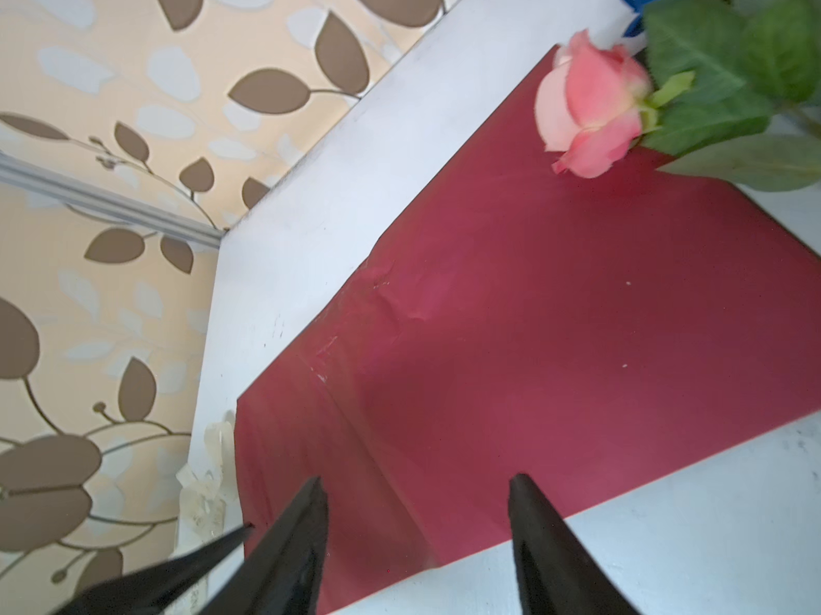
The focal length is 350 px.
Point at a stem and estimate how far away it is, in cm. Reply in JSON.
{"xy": [34, 401], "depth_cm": 56.9}
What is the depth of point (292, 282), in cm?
49.4
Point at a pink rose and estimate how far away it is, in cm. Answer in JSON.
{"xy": [589, 122], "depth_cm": 20.4}
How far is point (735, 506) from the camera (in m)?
0.157
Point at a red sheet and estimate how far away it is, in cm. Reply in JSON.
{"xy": [571, 330], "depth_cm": 22.1}
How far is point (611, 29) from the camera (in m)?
0.247
